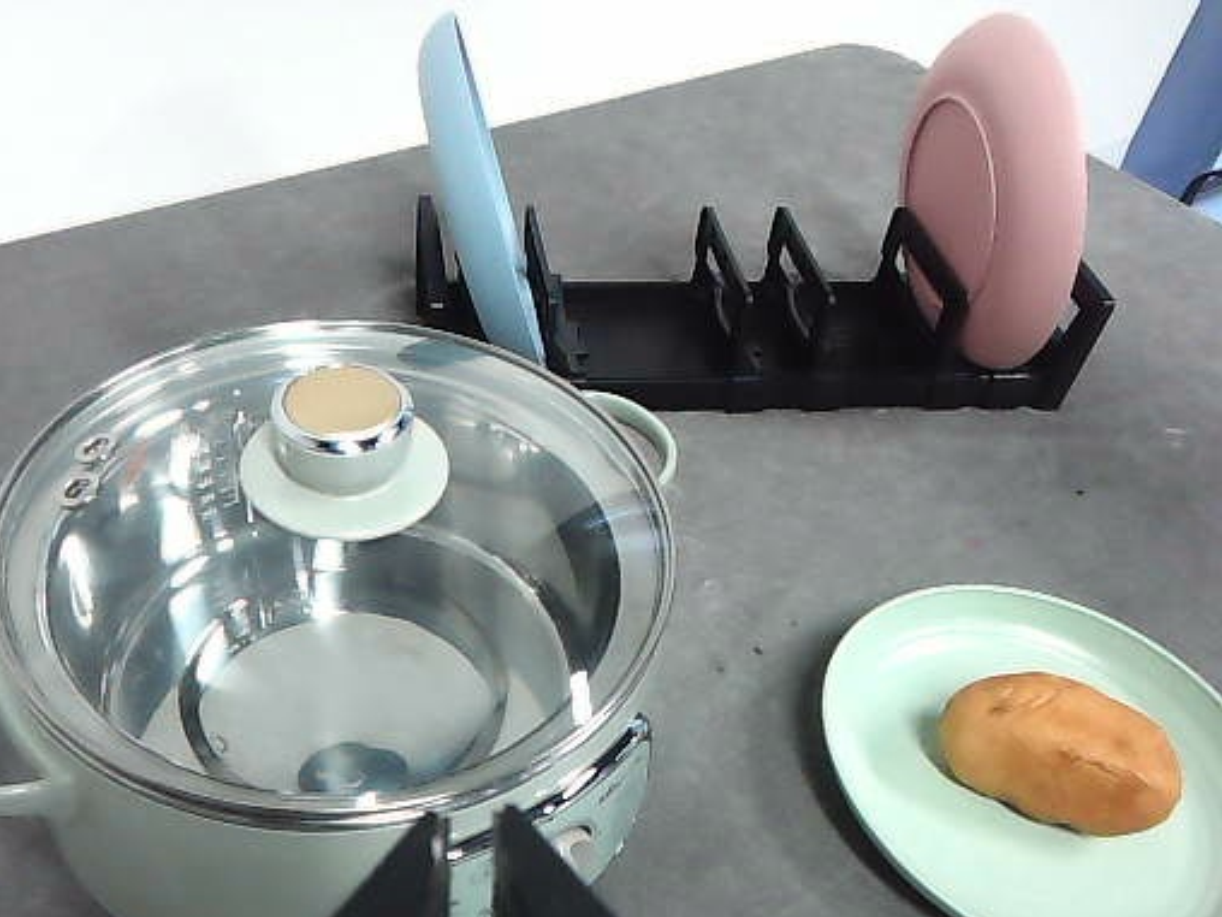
If the goal is to get the potato farther from the photo's vertical midline, should I tap its left or right side?
left
Which side edge of the image, right or left, would the potato reach first if pushed sideways along the shortest route out?
right
